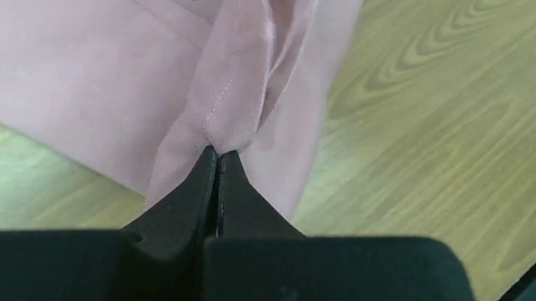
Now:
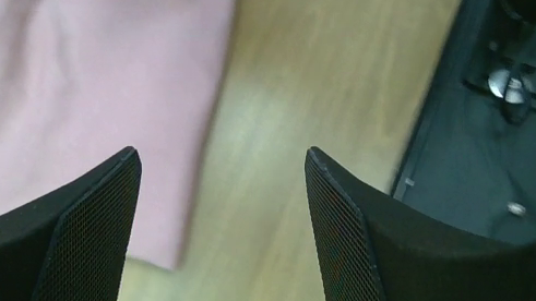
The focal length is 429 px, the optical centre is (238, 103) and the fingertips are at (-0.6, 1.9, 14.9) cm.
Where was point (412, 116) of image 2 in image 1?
[529, 265]
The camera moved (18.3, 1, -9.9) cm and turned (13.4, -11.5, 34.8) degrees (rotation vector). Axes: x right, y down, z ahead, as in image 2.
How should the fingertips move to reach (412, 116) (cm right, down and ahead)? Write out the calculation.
Match in image 1: (529, 265)
Lens distortion: small
With the camera's turn undone = (529, 265) rotated by (-13.4, 11.5, -34.8) degrees = (796, 138)
Shift in x = 796 - 412 = 384 px
Pixels from centre = 796 - 238 = 558 px
Depth = (focal length · move right - pixels from centre · move ahead) / shift = (429 · 18.3 - 558 · (-9.9)) / 384 = (7850.7 - (-5524.2)) / 384 = 13374.9 / 384 = 34.8 cm
Right of the camera = (x - centre x) · depth / focal length = (412 - 238) · 34.8 / 429 = 14.1 cm
Down from the camera = (y - centre y) · depth / focal length = (116 - 103) · 34.8 / 429 = 1.1 cm
From the fingertips = (right, down, depth) - fingertips = (14.1, 1.1, 34.8) - (-0.6, 1.9, 14.9) = (14.7, -0.8, 19.9) cm
Between the fingers? no
